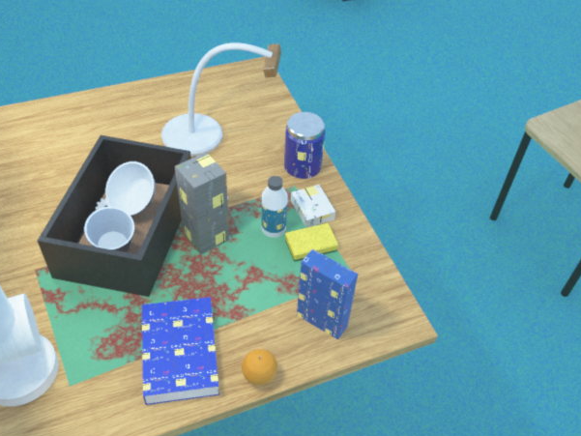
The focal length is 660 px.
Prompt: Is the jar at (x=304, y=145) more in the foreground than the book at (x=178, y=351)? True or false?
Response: false

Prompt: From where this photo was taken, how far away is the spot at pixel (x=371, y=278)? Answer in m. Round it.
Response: 1.4 m

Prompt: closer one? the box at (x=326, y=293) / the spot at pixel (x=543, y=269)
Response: the box at (x=326, y=293)

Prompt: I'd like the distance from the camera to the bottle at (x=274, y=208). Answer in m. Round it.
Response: 1.3 m

